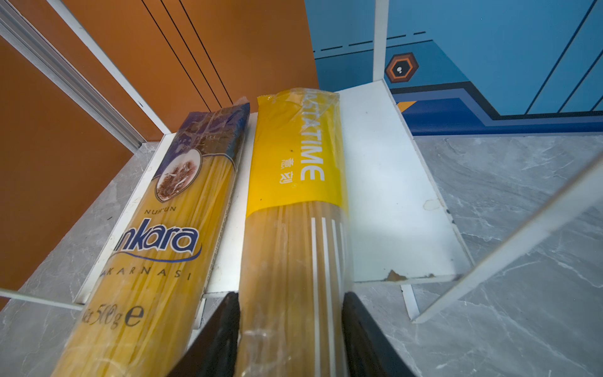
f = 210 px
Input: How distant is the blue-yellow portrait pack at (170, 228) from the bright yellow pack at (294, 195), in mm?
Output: 92
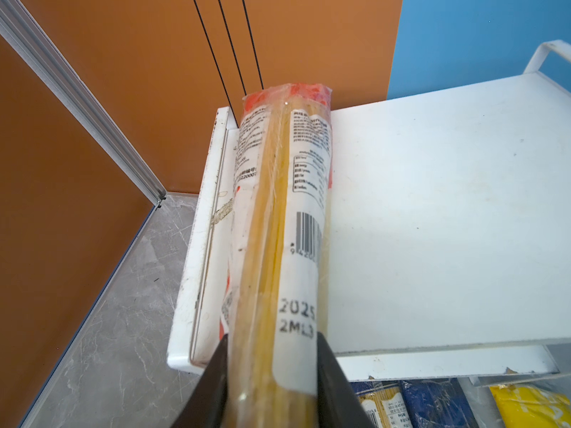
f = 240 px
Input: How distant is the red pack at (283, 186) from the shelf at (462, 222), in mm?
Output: 118
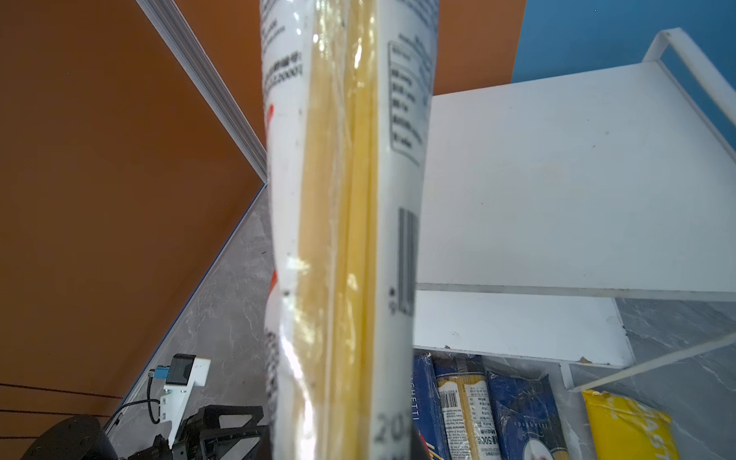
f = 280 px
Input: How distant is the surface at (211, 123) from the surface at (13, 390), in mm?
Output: 585
